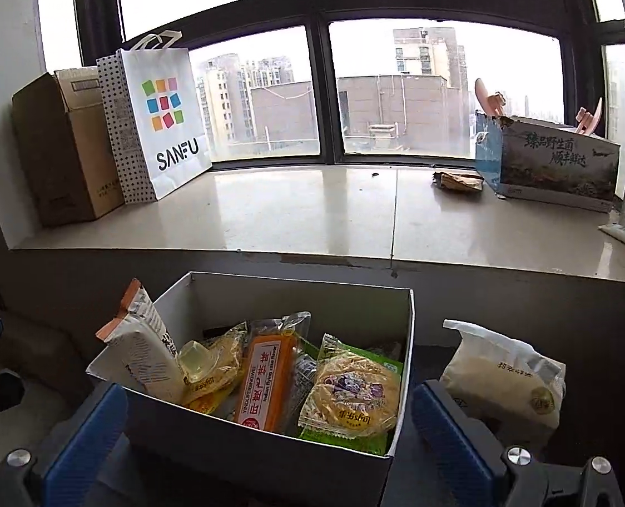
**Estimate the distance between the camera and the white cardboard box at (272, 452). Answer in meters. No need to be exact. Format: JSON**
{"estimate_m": 0.22}

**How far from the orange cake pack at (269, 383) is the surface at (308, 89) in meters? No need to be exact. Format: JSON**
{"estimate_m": 0.82}

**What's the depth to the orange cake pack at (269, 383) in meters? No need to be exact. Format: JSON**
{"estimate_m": 0.30}

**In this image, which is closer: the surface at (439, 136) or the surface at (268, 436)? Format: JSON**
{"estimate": "surface at (268, 436)"}

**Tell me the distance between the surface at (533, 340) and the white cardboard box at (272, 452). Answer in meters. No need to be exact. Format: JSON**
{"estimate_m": 0.38}

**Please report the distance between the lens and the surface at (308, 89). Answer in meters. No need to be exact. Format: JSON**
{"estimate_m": 0.88}

